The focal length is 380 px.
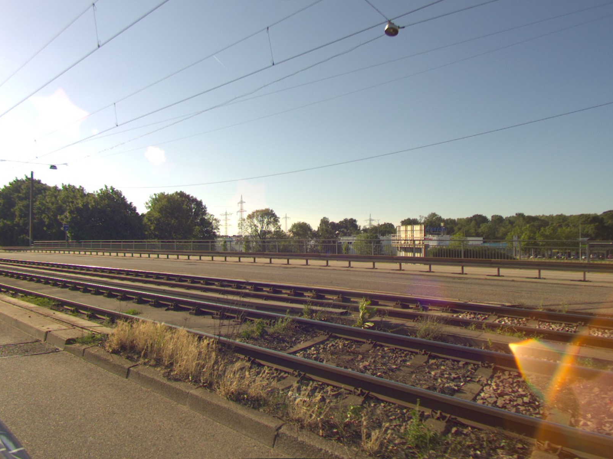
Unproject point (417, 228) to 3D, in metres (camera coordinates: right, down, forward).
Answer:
(11.69, -0.05, 40.94)

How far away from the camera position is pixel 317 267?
20.1 metres

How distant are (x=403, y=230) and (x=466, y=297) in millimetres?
34640

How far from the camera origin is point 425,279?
14.4 metres

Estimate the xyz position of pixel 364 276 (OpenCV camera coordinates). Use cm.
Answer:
(232, 182, 1538)

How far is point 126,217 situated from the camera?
57938 mm

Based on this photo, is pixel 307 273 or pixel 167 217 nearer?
pixel 307 273

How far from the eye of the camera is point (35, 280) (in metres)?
12.0

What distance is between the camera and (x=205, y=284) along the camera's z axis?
38.0 ft

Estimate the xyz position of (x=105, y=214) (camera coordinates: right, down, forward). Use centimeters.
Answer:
(-2727, -200, 5073)

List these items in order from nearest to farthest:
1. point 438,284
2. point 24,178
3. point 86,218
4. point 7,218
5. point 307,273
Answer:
point 438,284
point 307,273
point 86,218
point 7,218
point 24,178

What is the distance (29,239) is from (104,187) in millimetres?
14139

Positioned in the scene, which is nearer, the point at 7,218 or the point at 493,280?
the point at 493,280

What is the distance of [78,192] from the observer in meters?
55.7

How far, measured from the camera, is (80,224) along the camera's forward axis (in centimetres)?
5021

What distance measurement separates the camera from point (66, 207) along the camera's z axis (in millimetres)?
52089

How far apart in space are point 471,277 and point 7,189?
83.8 m

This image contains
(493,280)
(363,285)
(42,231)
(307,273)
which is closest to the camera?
(363,285)

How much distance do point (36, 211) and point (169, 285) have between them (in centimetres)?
6071

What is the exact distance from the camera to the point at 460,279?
47.8ft

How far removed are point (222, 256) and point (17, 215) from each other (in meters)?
56.9

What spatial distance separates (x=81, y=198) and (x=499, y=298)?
200 ft

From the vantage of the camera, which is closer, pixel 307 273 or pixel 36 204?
pixel 307 273
